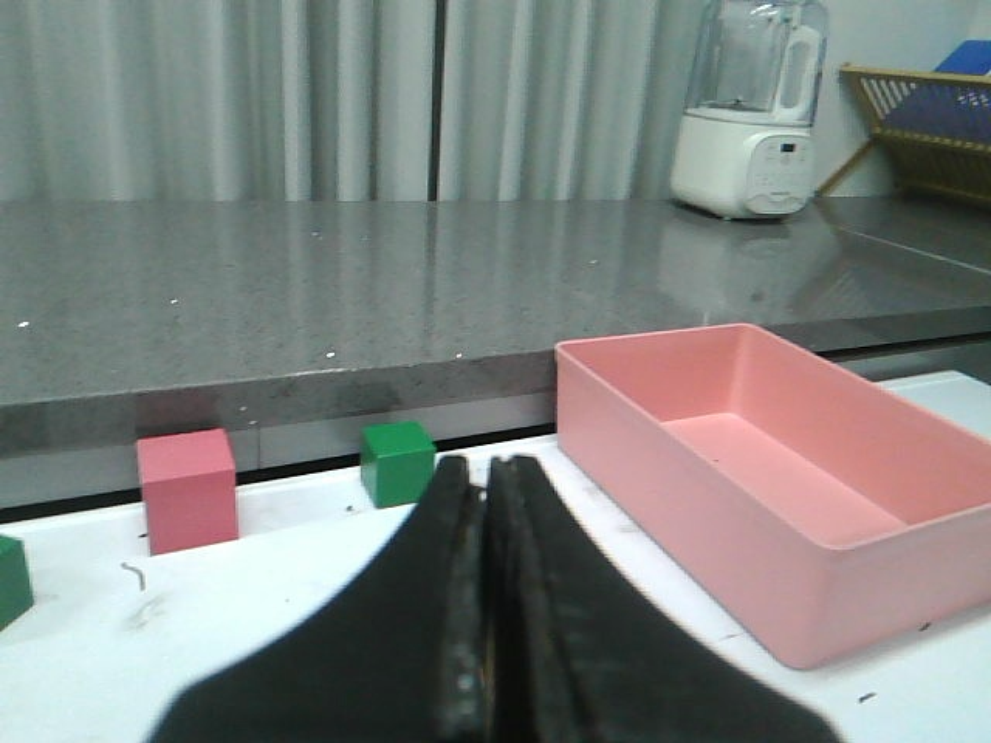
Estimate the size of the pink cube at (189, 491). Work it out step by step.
Actual size ≈ 7.9 cm
Edges: (182, 435), (197, 545)
Size in pixels = sqrt((197 - 182)^2 + (545 - 435)^2) = 111 px
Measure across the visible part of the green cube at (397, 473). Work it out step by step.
Actual size ≈ 6.4 cm
Edges: (397, 423), (397, 503)
Size in pixels = 503 - 423 = 80 px
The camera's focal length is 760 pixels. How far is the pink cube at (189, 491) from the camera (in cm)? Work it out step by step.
Distance = focal length * actual size / size in pixels = 760 * 7.9 / 111 = 54.1 cm
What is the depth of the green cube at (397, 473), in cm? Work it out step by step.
Distance = focal length * actual size / size in pixels = 760 * 6.4 / 80 = 60.8 cm
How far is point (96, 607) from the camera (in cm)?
48.0
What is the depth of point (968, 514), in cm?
47.6
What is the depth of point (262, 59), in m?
1.125
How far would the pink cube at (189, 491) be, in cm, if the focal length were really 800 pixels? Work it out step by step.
Distance = focal length * actual size / size in pixels = 800 * 7.9 / 111 = 56.9 cm
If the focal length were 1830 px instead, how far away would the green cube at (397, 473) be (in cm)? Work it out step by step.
Distance = focal length * actual size / size in pixels = 1830 * 6.4 / 80 = 146.4 cm
